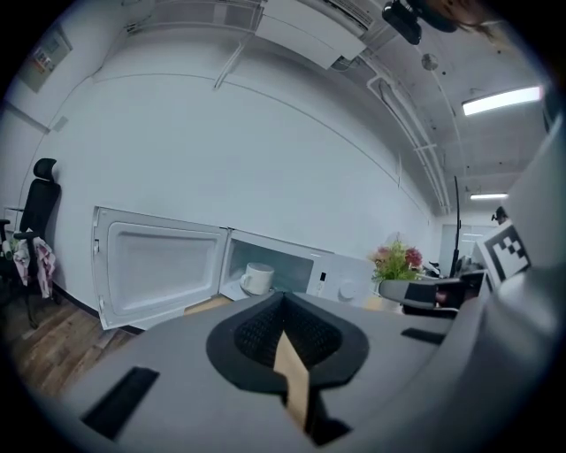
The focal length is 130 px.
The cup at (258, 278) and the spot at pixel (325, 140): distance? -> About 52.0 in.
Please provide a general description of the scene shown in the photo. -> The photo is a wide-angle view of an indoor room with pale walls, exposed ceiling pipes and bright strip lights. A white microwave stands beyond the gripper with a white mug at its opening, and there are flowers to its right. An office chair with a cloth draped on it stands on a wood-look floor at the left.
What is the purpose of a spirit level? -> A spirit level is used to check whether a surface is perfectly horizontal or vertical.
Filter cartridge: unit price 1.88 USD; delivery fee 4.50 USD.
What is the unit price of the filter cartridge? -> 1.88 USD
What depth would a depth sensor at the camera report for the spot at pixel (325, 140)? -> About 44.2 in.
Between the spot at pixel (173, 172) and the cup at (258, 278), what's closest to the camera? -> The cup at (258, 278).
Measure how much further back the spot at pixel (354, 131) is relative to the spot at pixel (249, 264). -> About 33.3 in.
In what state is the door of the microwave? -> It is wide open.
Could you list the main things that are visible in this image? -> A gripper, a microwave, a mug, flowers, an office chair, ceiling lights and a black-and-white patterned marker are visible.
